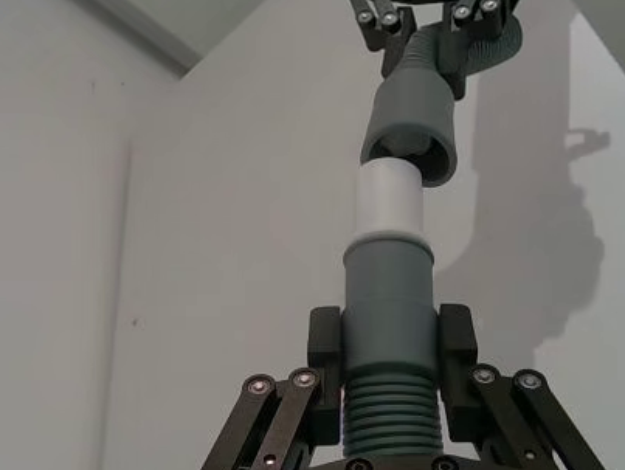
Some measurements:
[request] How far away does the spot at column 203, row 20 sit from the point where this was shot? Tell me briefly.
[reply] 103 centimeters.
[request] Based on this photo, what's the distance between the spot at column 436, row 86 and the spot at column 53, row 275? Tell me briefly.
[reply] roughly 55 centimeters
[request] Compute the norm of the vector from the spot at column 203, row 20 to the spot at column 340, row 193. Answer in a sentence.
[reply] It comes to 64 centimeters.
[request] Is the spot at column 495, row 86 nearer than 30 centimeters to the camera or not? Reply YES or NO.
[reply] NO
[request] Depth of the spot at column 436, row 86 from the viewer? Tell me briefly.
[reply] Roughly 22 centimeters from the viewpoint.
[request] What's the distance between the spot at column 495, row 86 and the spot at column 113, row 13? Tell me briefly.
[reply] About 75 centimeters, straight-line.
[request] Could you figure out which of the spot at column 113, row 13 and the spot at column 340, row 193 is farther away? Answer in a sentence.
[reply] The spot at column 113, row 13 is more distant.
